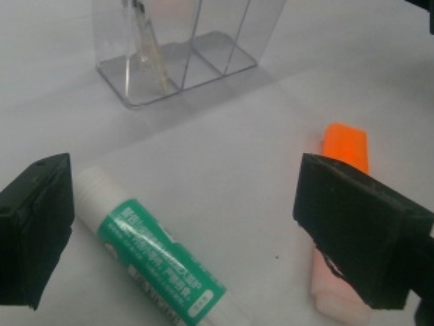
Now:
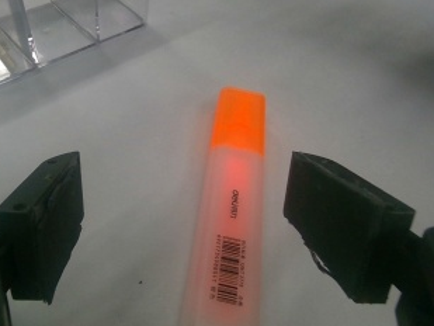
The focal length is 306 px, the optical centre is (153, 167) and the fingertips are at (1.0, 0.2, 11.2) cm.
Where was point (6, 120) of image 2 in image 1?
[163, 129]
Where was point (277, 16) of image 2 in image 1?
[366, 66]
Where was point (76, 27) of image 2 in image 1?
[206, 63]
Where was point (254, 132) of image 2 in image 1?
[360, 162]
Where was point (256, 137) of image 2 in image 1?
[361, 165]
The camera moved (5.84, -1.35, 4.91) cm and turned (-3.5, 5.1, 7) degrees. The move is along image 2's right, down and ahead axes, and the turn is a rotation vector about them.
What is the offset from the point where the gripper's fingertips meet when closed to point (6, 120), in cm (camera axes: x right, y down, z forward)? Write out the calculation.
Match in image 1: (163, 129)
Lens distortion: small
With the camera's turn undone = (163, 129) rotated by (3.5, -5.1, -7) degrees = (130, 111)
Shift in x = 130 - 6 = 124 px
Pixels from centre = 130 - 153 = -23 px
Depth = (focal length × move right - pixels from centre × move ahead) / shift = (306 × 5.84 - (-23) × 4.91) / 124 = (1787.04 - (-112.93)) / 124 = 1899.97 / 124 = 15.3 cm
Right of the camera = (x - centre x) × depth / focal length = (6 - 153) × 15.3 / 306 = -7.3 cm
Down from the camera = (y - centre y) × depth / focal length = (120 - 167) × 15.3 / 306 = -2.4 cm
Offset = (right, down, depth) - fingertips = (-7.3, -2.4, 15.3) - (1.0, 0.2, 11.2) = (-8.3, -2.6, 4.1) cm
Between the fingers? no
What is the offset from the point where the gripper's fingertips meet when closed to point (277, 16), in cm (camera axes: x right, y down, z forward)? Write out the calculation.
Match in image 1: (366, 66)
Lens distortion: small
With the camera's turn undone = (366, 66) rotated by (3.5, -5.1, -7) degrees = (318, 28)
Shift in x = 318 - 277 = 41 px
Pixels from centre = 318 - 153 = 165 px
Depth = (focal length × move right - pixels from centre × move ahead) / shift = (306 × 5.84 - 165 × 4.91) / 41 = (1787.04 - 810.15) / 41 = 976.89 / 41 = 23.8 cm
Right of the camera ≈ 9.8 cm
Down from the camera ≈ -11.9 cm
Offset = (right, down, depth) - fingertips = (9.8, -11.9, 23.8) - (1.0, 0.2, 11.2) = (8.8, -12.1, 12.6) cm
Between the fingers? no
